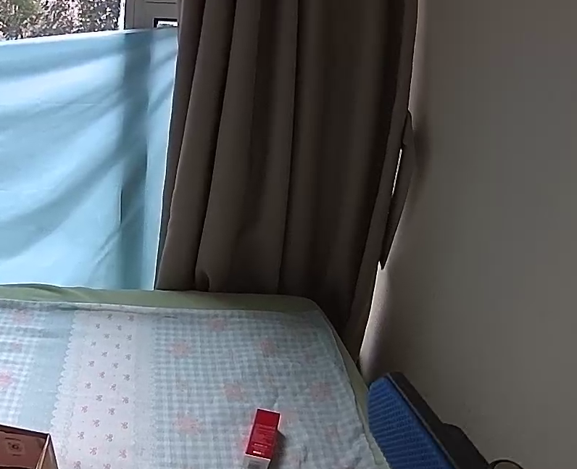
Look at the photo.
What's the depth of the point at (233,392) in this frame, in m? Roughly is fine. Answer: 0.79 m.
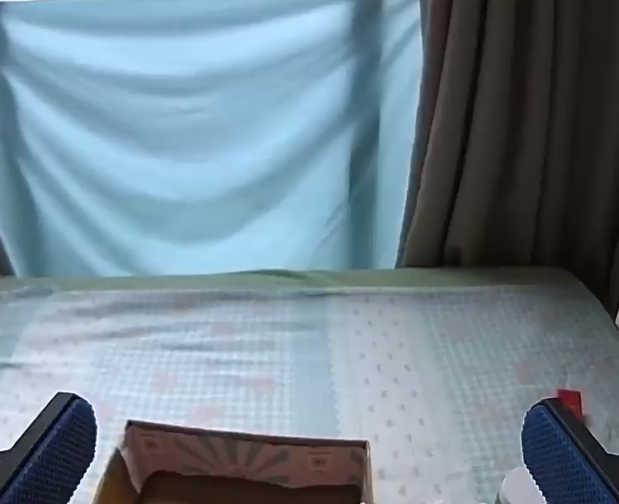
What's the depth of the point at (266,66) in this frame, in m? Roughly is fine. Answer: 1.12 m.
